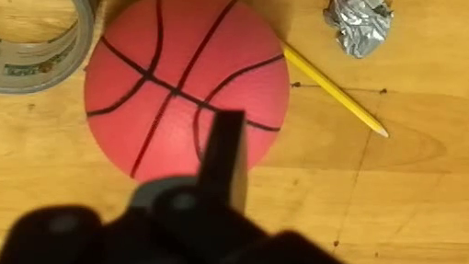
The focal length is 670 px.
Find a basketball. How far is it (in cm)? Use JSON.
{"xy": [184, 73], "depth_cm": 35.2}
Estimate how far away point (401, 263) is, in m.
0.606
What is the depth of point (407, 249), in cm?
60.0
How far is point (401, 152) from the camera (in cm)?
54.3
